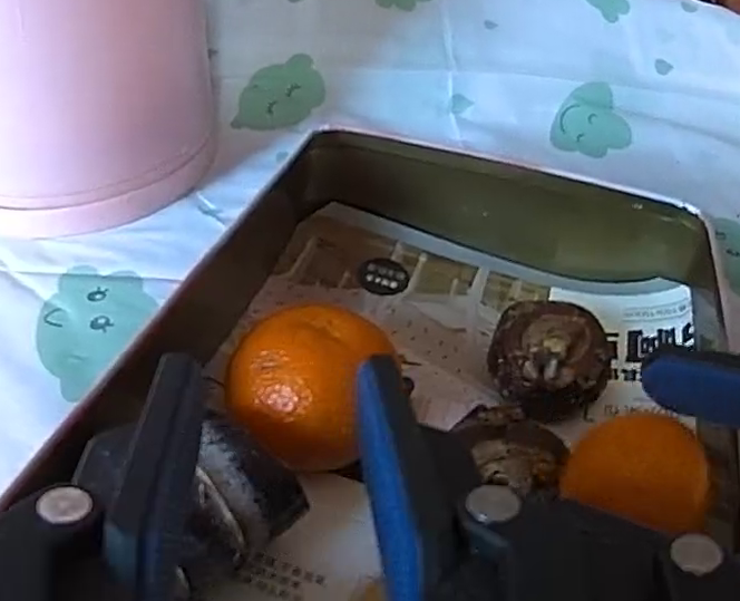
- How far does the camera sit from the point at (x=516, y=54)?
(a) 18.0 centimeters
(b) 37.5 centimeters
(c) 78.3 centimeters
- b
- How far does the camera sit from the point at (x=302, y=184)?
(a) 5.6 centimeters
(b) 2.7 centimeters
(c) 24.4 centimeters
(d) 11.7 centimeters
- c
- How far does the camera sit from the point at (x=167, y=540)?
(a) 16.6 centimeters
(b) 69.6 centimeters
(c) 8.1 centimeters
(d) 34.0 centimeters
- c
- How far does the camera sit from the point at (x=353, y=228)?
(a) 42.7 centimeters
(b) 26.1 centimeters
(c) 70.0 centimeters
- b
- How far does the camera sit from the point at (x=130, y=379)?
(a) 10.4 centimeters
(b) 15.4 centimeters
- b
- How far does the camera sit from the point at (x=242, y=442)?
(a) 14.6 centimeters
(b) 30.7 centimeters
- a
